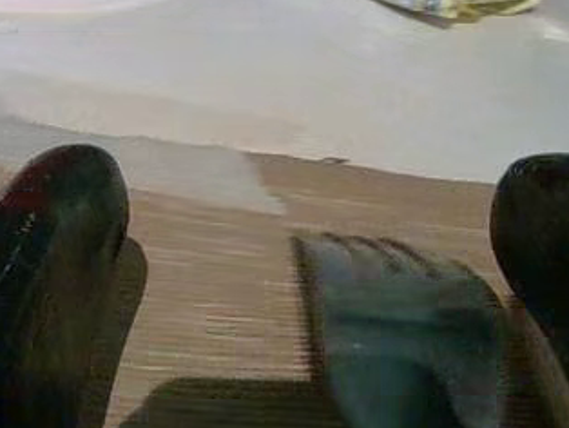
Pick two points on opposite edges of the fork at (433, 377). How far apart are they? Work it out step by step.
Physical span: about 2.7 cm
Edges: (328, 394), (500, 367)
Apparent span = sqrt((500 - 328)^2 + (394 - 367)^2) = 174 px
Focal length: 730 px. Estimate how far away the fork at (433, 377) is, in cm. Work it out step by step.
Depth = focal length * physical span / apparent span = 730 * 2.7 / 174 = 11.3 cm
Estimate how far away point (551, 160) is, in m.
0.099
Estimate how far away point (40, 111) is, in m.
0.166
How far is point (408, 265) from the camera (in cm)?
13.1
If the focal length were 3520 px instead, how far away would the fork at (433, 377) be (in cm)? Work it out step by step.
Depth = focal length * physical span / apparent span = 3520 * 2.7 / 174 = 54.6 cm
